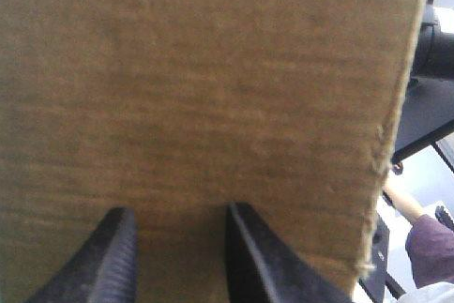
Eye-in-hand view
**Estimate depth: the brown box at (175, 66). (Unit: metres) Roughly is fine.**
Somewhere near 0.11 m.

**quick one: wrist camera frame, up or down for the fingers to point at the brown box**
Move the hand up.

